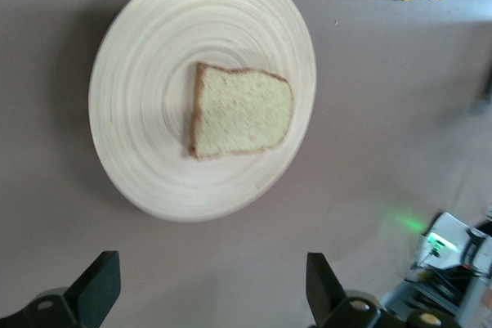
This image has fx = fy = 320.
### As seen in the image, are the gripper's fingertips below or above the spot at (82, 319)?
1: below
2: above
2

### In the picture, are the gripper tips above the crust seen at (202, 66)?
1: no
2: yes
1

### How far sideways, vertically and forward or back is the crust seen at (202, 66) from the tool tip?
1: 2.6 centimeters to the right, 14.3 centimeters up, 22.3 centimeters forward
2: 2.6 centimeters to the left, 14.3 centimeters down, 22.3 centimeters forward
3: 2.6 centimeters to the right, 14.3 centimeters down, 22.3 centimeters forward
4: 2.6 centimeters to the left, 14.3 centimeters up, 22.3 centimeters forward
4

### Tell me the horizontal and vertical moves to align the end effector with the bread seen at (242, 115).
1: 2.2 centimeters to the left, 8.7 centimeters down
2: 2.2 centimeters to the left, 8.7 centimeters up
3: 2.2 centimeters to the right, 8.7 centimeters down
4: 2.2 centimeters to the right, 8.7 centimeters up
4

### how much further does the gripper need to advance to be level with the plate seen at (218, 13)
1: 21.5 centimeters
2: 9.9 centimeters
1

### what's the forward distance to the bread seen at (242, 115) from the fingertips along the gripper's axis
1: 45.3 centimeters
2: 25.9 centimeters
2

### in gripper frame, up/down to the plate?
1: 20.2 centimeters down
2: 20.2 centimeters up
2

